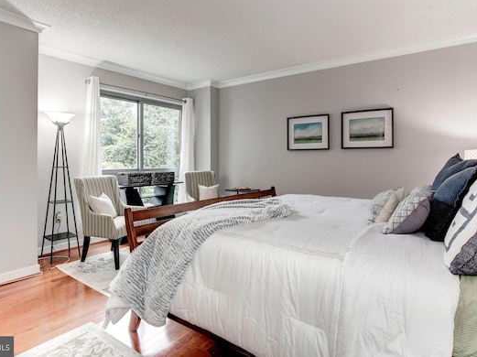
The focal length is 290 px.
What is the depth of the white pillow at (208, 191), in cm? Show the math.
Endpoints: (198, 192), (217, 192)
Physical size ≈ 30.3 cm
Apparent size = 217 - 198 = 19 px
Distance from the camera = focal length · physical size / apparent size = 290 · 30.3 / 19 = 462.5 cm
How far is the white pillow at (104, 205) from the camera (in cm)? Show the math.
Endpoints: (88, 195), (117, 216)
Physical size ≈ 38.8 cm
Apparent size = √((117 - 88)² + (216 - 195)²) = 36 px
Distance from the camera = focal length · physical size / apparent size = 290 · 38.8 / 36 = 312.6 cm
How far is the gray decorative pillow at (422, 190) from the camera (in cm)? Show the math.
Endpoints: (409, 191), (432, 192)
Physical size ≈ 14.5 cm
Apparent size = √((432 - 409)² + (192 - 191)²) = 23 px
Distance from the camera = focal length · physical size / apparent size = 290 · 14.5 / 23 = 182.8 cm
